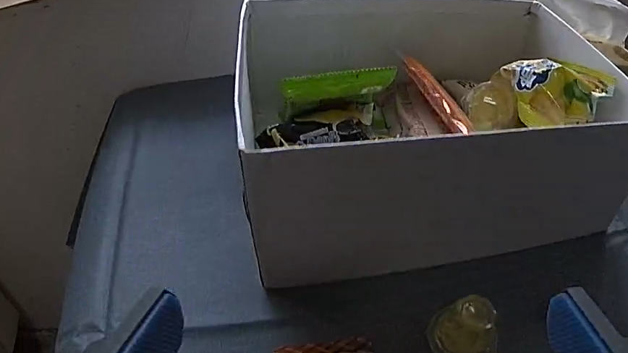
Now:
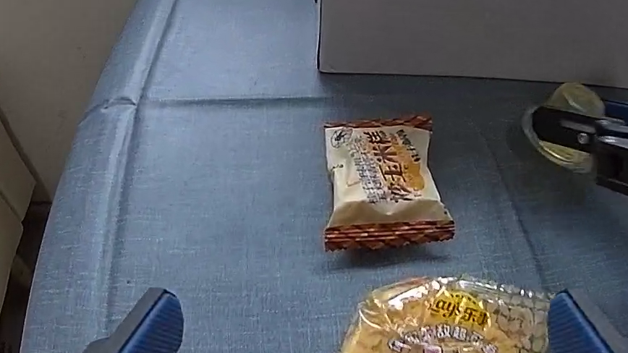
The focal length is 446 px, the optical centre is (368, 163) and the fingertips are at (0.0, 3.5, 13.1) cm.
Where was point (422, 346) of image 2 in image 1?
out of view
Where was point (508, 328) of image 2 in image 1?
out of view
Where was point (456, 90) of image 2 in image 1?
[397, 292]
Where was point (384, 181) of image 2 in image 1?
out of view
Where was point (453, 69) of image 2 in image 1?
[394, 269]
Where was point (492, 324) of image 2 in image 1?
out of view
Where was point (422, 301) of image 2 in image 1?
out of view
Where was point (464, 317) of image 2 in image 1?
out of view
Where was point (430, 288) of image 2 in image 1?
out of view
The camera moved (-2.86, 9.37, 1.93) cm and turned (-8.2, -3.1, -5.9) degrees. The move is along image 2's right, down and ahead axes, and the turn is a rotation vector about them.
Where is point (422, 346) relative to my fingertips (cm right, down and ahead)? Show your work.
Match in image 1: out of view, so can't triangulate
Depth ≈ 15.6 cm
Right of the camera ≈ 2.0 cm
Down from the camera ≈ 6.8 cm
Offset = (right, down, depth) - fingertips = (2.0, 6.8, 15.6) - (0.0, 3.5, 13.1) = (2.0, 3.3, 2.5) cm
Between the fingers? no
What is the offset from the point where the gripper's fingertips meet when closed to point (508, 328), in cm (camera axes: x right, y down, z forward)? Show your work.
Match in image 1: out of view, so can't triangulate
Depth ≈ 16.7 cm
Right of the camera ≈ 5.7 cm
Down from the camera ≈ 6.7 cm
Offset = (right, down, depth) - fingertips = (5.7, 6.7, 16.7) - (0.0, 3.5, 13.1) = (5.7, 3.2, 3.6) cm
Between the fingers? no
